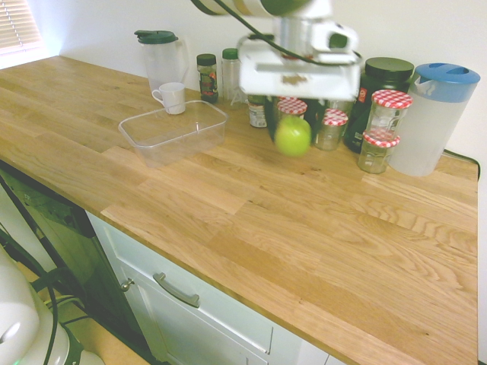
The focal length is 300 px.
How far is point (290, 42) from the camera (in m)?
0.448
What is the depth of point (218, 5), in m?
0.412
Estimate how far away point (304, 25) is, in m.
0.430
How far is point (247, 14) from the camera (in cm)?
40.3
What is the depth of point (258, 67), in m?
0.507
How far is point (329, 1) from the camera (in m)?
0.434
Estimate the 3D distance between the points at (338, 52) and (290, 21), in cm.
8.7
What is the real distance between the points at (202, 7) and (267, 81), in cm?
15.2
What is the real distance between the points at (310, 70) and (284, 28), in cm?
8.0
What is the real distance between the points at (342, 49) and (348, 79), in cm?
5.1
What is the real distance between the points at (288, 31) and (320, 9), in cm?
5.1
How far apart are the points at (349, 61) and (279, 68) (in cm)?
11.0
